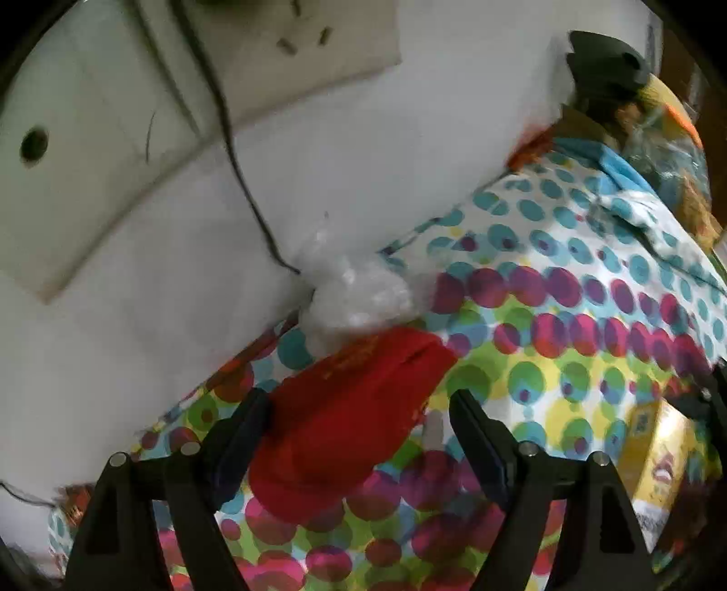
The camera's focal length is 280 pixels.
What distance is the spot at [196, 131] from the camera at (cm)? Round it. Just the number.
6
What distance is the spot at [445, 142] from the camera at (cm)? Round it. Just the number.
13
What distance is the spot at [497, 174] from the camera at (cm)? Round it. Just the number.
19
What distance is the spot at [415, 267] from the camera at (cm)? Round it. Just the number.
17
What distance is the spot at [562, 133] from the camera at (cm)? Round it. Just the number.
21
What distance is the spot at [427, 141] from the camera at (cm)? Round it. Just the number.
13
